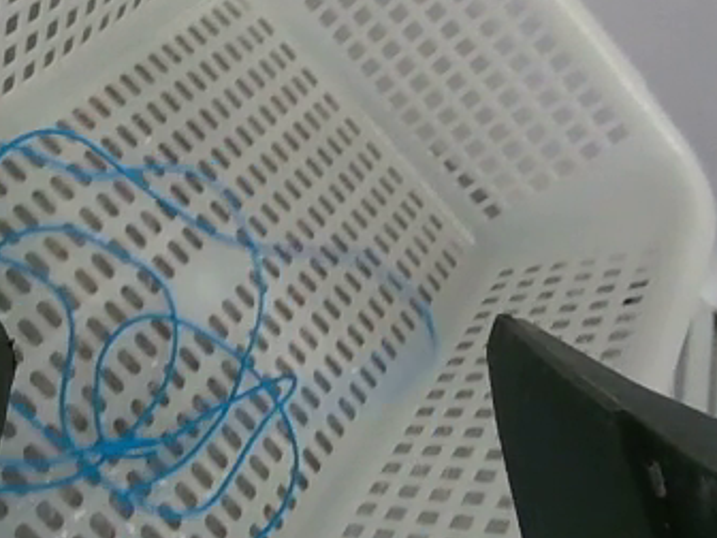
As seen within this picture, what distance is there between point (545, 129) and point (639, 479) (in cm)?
31.4

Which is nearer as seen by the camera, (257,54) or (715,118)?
(257,54)

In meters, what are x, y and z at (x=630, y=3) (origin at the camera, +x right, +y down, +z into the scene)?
(0.126, -0.125, 0.403)

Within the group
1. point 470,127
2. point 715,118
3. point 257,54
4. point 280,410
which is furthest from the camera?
point 715,118

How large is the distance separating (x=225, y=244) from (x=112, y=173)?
53 mm

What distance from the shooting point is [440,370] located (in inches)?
14.37

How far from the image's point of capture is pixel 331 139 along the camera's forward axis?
0.387 meters

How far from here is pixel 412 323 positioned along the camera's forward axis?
380mm

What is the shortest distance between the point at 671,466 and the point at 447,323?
0.301 meters

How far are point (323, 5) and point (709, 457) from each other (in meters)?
0.338

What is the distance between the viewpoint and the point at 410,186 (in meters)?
0.410

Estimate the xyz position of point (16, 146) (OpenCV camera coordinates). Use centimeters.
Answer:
(-12.3, -4.4, 28.6)

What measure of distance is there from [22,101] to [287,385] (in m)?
0.146

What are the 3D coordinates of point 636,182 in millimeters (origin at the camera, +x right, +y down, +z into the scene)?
(122, -39, 384)

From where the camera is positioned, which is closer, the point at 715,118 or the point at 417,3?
the point at 417,3

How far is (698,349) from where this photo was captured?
20.63 inches

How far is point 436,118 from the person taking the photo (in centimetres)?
40.5

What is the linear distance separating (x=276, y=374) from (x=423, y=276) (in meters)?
0.101

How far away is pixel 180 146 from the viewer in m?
0.331

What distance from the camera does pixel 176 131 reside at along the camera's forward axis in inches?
13.04

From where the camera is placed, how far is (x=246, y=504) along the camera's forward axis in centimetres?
29.9

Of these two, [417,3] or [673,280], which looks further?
[417,3]

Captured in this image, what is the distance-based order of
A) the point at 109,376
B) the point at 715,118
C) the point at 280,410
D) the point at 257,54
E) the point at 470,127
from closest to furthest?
1. the point at 109,376
2. the point at 280,410
3. the point at 257,54
4. the point at 470,127
5. the point at 715,118
